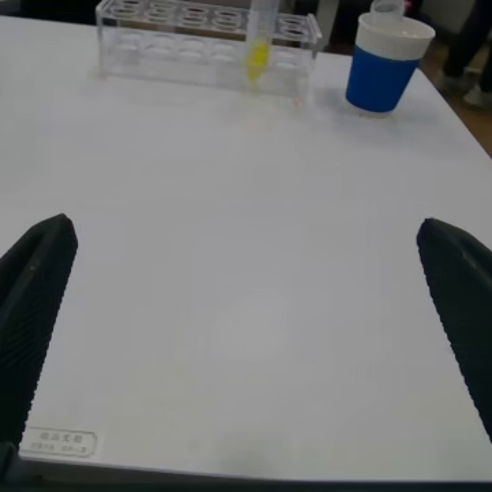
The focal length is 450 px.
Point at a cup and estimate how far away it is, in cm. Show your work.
Pixel: (391, 41)
Endpoints: (353, 59), (414, 69)
Span in the image = √((414 - 353)² + (69 - 59)²) = 62 px
Real span ≈ 6.2 cm
Depth = focal length · real span / span in the image = 450 · 6.2 / 62 = 45.0 cm
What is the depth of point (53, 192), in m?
0.35
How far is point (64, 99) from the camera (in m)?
0.46
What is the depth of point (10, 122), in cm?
41.7
